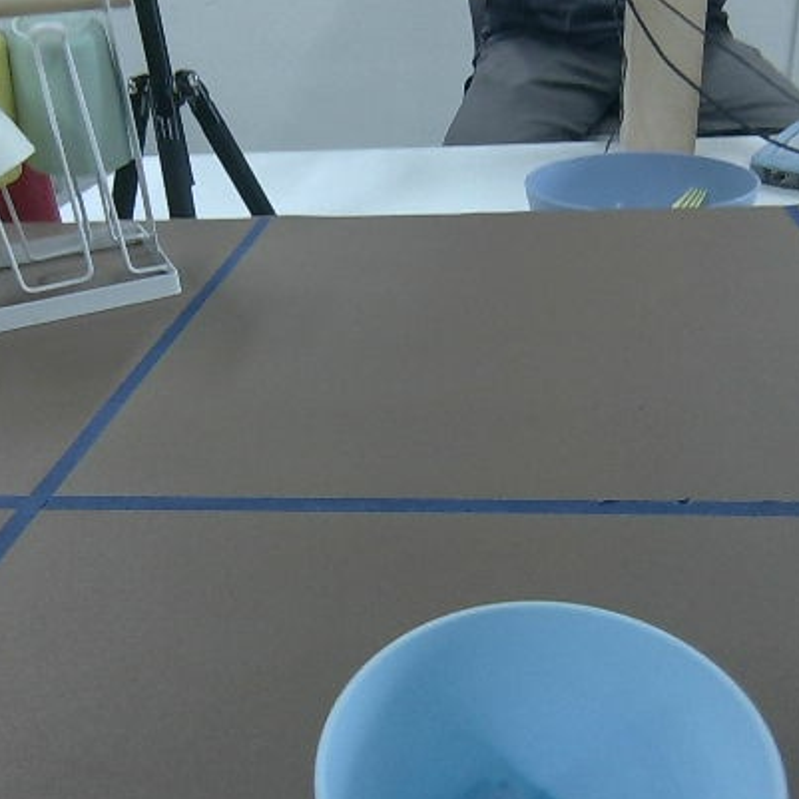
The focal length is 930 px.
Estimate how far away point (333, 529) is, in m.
0.36
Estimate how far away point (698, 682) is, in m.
0.17
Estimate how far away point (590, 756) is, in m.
0.19
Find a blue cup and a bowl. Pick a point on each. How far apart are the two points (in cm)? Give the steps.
Blue cup: pixel (523, 750), depth ≈ 19.4 cm
Bowl: pixel (630, 178), depth ≈ 87.1 cm
Offset across the image ≈ 34.9 cm
Depth offset = 87.1 - 19.4 = 67.7 cm
Straight-line distance = √(offset across the image² + depth offset²) = √(34.9² + 67.7²) = 76.2 cm
